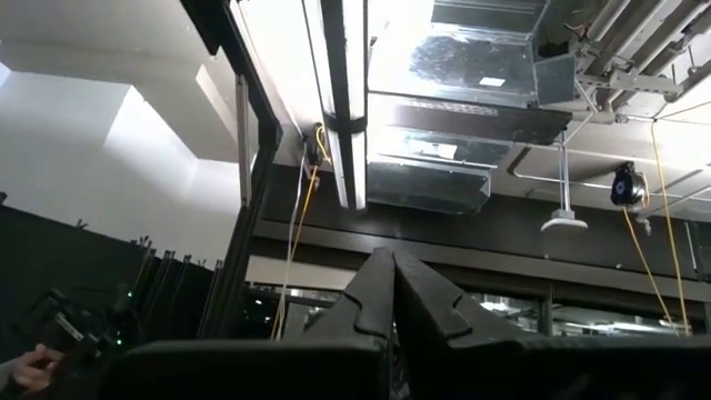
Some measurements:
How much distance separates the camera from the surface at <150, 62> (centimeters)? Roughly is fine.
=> roughly 256 cm
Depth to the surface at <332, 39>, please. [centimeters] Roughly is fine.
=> roughly 127 cm
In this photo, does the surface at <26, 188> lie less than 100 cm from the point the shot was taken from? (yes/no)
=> no
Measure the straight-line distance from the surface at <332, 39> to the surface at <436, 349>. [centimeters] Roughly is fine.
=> roughly 135 cm
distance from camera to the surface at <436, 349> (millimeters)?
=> roughly 64 mm
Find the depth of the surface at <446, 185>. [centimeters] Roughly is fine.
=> roughly 321 cm
